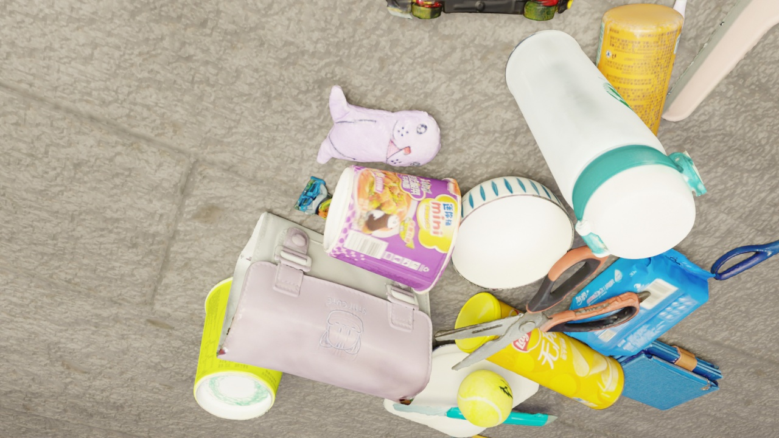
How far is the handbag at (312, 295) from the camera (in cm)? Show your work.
Edges: (231, 282), (433, 331)
Actual size parallel to the image plane ≈ 20.5 cm
Apparent size = sqrt((433 - 231)^2 + (331 - 282)^2) = 208 px
Focal length ≈ 560 px
Depth = focal length * actual size / apparent size = 560 * 20.5 / 208 = 55.2 cm
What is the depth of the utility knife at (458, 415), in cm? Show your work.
Edges: (393, 408), (552, 421)
Actual size parallel to the image plane ≈ 20.6 cm
Apparent size = sqrt((552 - 393)^2 + (421 - 408)^2) = 160 px
Depth = focal length * actual size / apparent size = 560 * 20.6 / 160 = 72.1 cm
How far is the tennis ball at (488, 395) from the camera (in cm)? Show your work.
Edges: (484, 369), (484, 427)
Actual size parallel to the image plane ≈ 6.8 cm
Apparent size = 427 - 369 = 58 px
Depth = focal length * actual size / apparent size = 560 * 6.8 / 58 = 65.7 cm
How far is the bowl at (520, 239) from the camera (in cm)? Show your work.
Edges: (457, 234), (574, 234)
Actual size parallel to the image plane ≈ 11.3 cm
Apparent size = 574 - 457 = 117 px
Depth = focal length * actual size / apparent size = 560 * 11.3 / 117 = 54.1 cm
